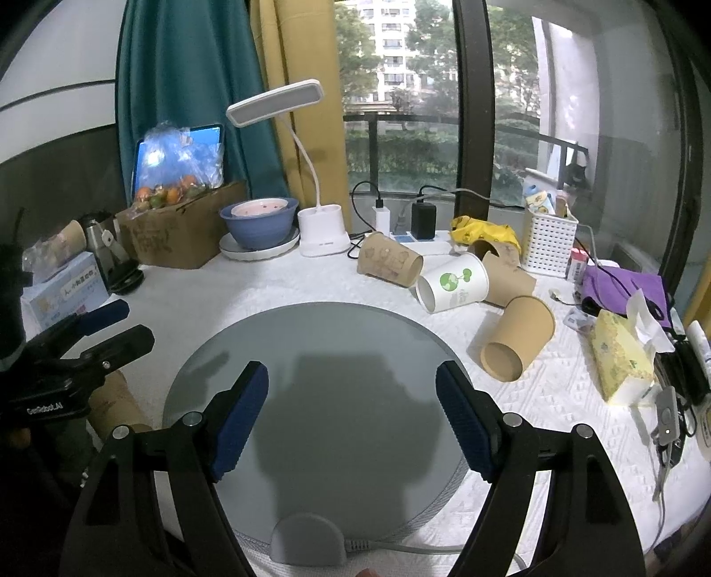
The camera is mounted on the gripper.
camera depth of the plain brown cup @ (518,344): 22.0 cm.
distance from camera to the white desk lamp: 54.5 cm.
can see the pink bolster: False.
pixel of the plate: (258,253)
